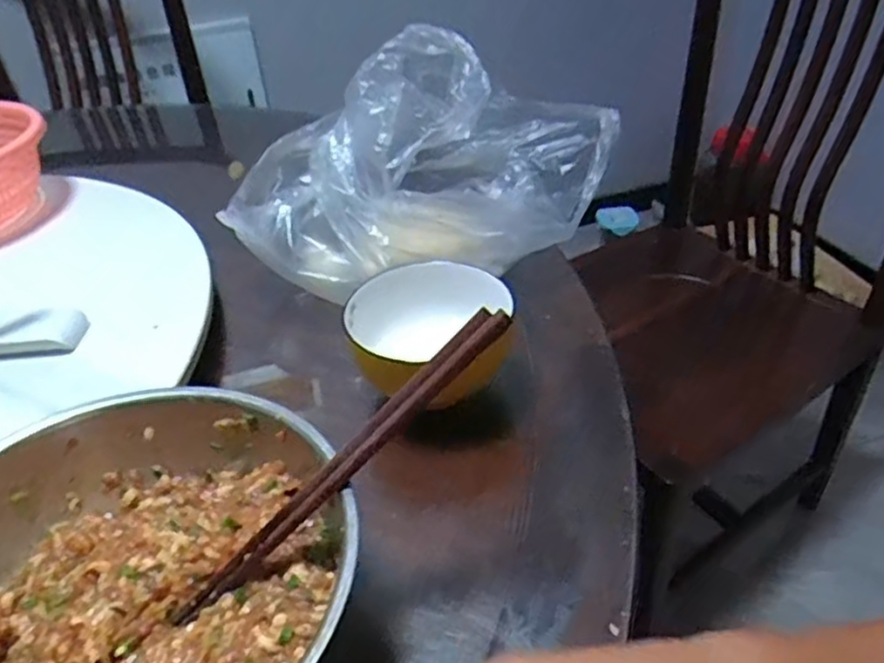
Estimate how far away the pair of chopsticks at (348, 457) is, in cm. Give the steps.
Edges: (183, 622), (503, 311)
Actual size: about 21.3 cm
Size in the image = sqrt((503 - 183)^2 + (622 - 311)^2) = 446 px
Focal length: about 700 px
Depth = focal length * actual size / size in the image = 700 * 21.3 / 446 = 33.4 cm
